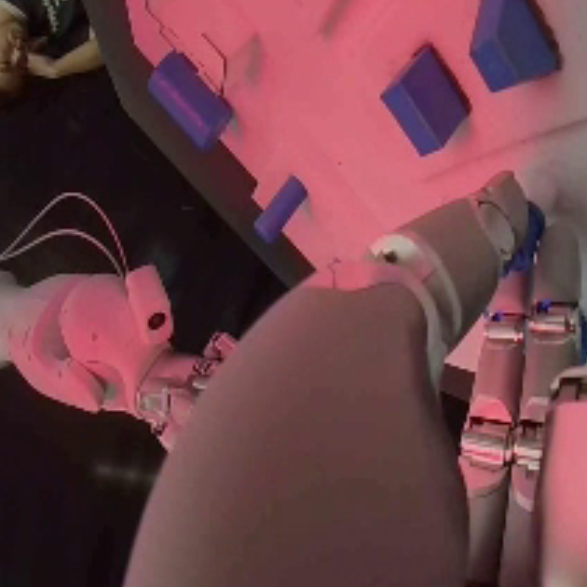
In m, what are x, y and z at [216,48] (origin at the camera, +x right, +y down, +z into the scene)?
(-0.045, -0.101, 0.191)

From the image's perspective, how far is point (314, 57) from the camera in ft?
0.562

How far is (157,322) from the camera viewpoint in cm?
37.7

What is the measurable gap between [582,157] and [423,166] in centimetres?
7.4

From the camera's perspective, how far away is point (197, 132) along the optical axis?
287 millimetres

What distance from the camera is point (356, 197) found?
0.776ft

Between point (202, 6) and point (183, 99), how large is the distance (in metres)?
0.096

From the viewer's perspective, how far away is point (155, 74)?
278mm

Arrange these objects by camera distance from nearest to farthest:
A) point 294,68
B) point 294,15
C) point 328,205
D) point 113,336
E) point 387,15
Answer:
point 387,15 < point 294,15 < point 294,68 < point 328,205 < point 113,336

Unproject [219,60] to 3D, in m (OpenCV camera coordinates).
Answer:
(-0.044, -0.098, 0.196)

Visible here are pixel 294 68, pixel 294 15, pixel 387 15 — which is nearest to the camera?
pixel 387 15

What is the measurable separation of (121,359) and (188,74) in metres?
0.217

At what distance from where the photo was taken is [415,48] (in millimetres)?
113

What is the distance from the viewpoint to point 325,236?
1.010ft

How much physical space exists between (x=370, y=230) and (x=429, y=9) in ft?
0.511

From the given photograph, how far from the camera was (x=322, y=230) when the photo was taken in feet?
1.001

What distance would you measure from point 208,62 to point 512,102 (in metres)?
0.173

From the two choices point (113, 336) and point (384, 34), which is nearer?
point (384, 34)

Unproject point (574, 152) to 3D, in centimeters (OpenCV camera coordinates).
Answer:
(8.4, -4.0, 9.5)

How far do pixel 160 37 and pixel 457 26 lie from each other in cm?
27.0

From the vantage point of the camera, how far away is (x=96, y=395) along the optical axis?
0.376 m

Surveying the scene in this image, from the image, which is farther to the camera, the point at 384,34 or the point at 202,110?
the point at 202,110
